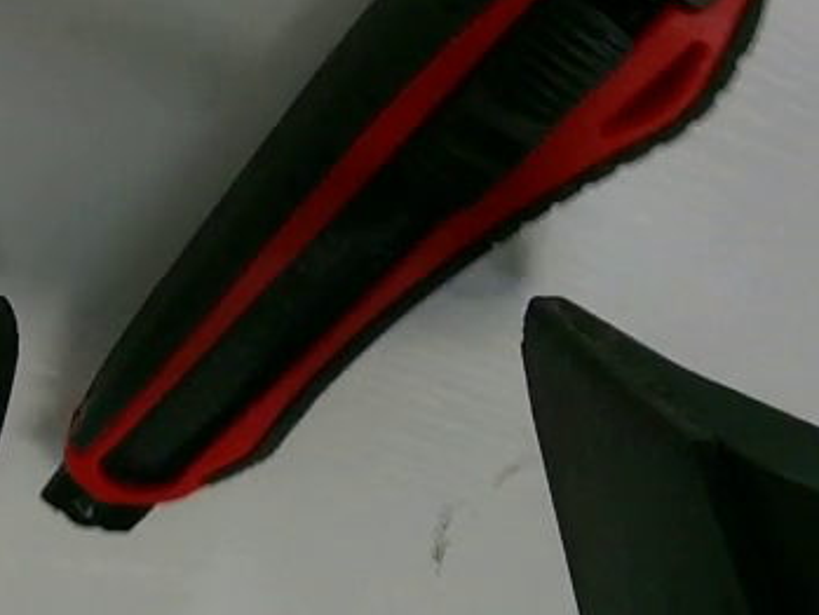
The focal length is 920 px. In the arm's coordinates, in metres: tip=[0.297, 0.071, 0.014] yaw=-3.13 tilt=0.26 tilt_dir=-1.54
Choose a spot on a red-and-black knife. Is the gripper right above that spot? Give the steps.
Red-and-black knife: at (580, 15)
Spot straight below the gripper: (265, 315)
Gap right in the image ≈ 0.040 m
Gap up in the image ≈ 0.056 m
Image right, in the arm's axes = (cos(yaw), sin(yaw)) = (cos(-3.13), sin(-3.13)) = (-1.000, -0.012)
Image up, in the arm's axes = (-sin(yaw), cos(yaw)) = (0.012, -1.000)
Move = gap right × image right + gap up × image up = 0.040 × (-1.000, -0.012) + 0.056 × (0.012, -1.000) = (-0.039, -0.056) m
Target = tip + move = (0.297, 0.071) + (-0.039, -0.056) = (0.258, 0.015) m
Length of the move = √((-0.039)² + (-0.056)²) = 0.068 m
Lined up (within 0.02 m)? 0.068 ≥ 0.02, so no
